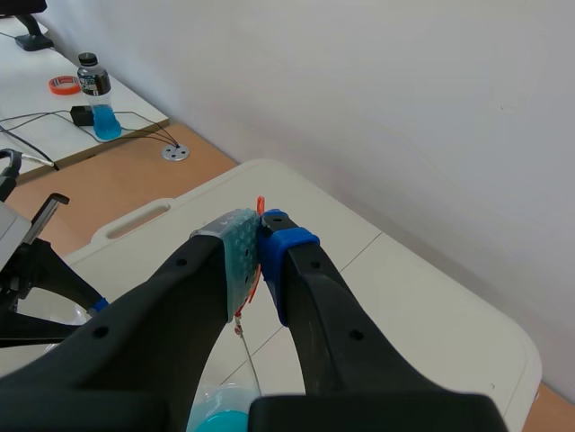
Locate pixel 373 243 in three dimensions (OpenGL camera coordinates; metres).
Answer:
(0.127, -0.046, -0.554)

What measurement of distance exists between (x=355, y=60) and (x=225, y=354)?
20.02 inches

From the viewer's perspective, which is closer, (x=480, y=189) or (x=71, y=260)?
(x=71, y=260)

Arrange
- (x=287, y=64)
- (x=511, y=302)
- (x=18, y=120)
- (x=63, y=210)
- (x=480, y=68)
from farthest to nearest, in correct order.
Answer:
(x=18, y=120), (x=63, y=210), (x=287, y=64), (x=511, y=302), (x=480, y=68)

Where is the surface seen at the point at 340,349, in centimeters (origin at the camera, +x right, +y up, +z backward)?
(0.9, -2.4, -6.3)

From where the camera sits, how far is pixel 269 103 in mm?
794

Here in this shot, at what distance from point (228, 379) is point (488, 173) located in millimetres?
481

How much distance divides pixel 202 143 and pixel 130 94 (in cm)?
34.9

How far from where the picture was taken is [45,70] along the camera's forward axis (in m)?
1.18

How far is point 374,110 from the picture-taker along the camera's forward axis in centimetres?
63.0

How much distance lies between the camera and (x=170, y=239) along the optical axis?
51.0 centimetres

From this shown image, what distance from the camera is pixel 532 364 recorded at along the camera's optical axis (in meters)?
0.45

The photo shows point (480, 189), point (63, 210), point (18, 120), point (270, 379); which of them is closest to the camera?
point (270, 379)

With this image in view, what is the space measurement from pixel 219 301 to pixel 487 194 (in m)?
0.58

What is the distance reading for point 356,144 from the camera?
692 mm

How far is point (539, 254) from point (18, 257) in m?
0.67

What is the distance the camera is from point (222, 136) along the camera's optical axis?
38.41 inches

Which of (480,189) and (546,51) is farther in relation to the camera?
(480,189)

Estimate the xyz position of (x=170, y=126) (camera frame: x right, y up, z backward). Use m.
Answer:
(-0.372, 0.266, -1.065)

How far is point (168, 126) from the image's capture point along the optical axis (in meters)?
1.08

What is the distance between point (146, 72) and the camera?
1.07 metres

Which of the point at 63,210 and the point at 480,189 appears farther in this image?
the point at 63,210

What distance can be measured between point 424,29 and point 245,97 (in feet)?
1.47
